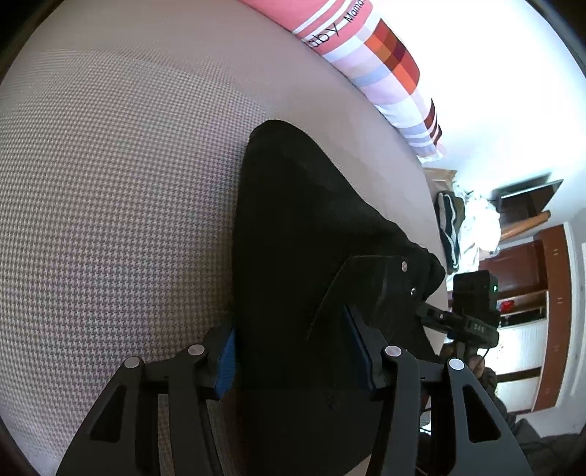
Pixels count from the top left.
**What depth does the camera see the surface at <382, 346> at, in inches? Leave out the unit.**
3

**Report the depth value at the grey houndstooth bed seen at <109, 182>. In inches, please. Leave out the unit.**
3

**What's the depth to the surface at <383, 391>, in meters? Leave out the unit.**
0.06

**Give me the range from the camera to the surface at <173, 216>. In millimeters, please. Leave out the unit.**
107

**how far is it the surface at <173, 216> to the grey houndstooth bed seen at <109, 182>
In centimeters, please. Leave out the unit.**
4

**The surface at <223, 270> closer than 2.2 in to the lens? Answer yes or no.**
no

